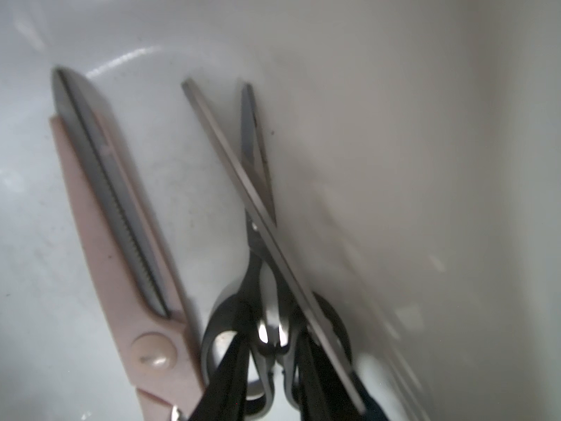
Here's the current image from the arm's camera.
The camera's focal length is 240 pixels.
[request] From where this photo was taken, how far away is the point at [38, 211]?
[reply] 7.9 centimeters
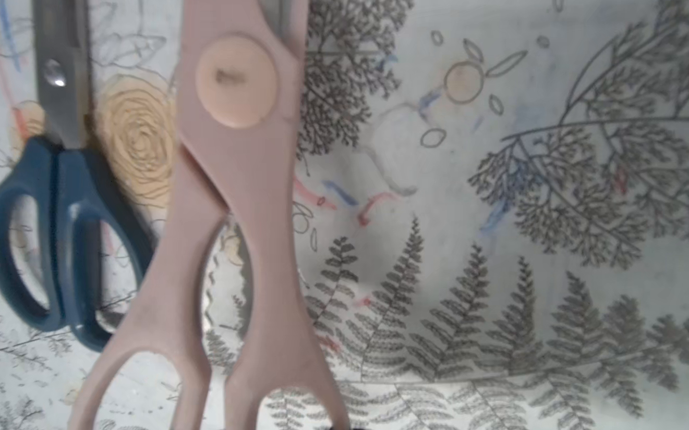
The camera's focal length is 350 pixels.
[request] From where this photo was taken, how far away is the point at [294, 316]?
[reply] 8.3 centimeters
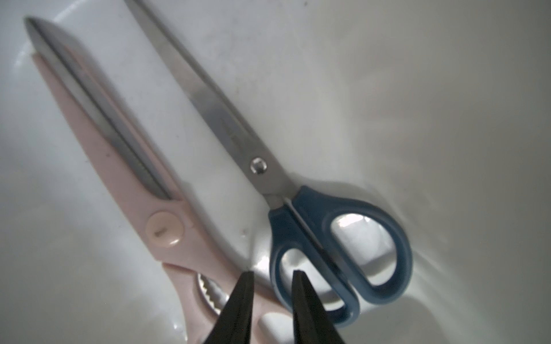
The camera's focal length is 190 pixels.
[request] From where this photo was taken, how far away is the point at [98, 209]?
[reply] 9.9 centimeters
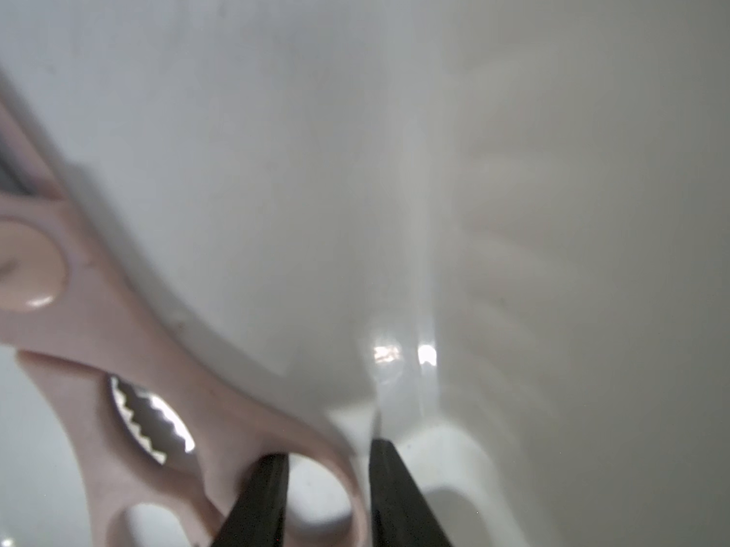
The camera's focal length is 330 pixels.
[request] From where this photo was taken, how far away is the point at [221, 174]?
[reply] 6.7 centimeters
